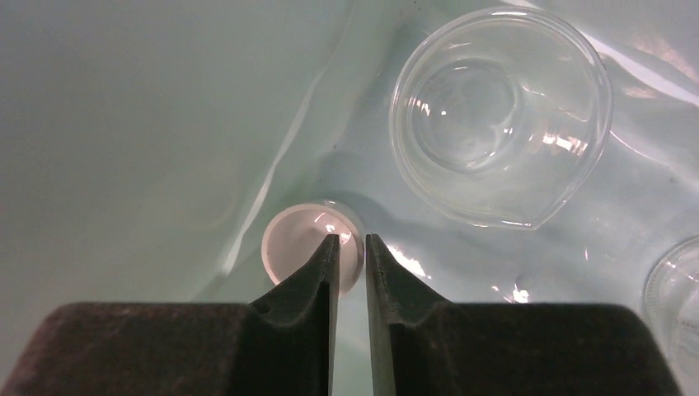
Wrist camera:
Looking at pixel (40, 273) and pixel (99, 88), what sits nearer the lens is pixel (99, 88).
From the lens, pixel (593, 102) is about 148 millimeters away.
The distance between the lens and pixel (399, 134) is 167 millimeters.
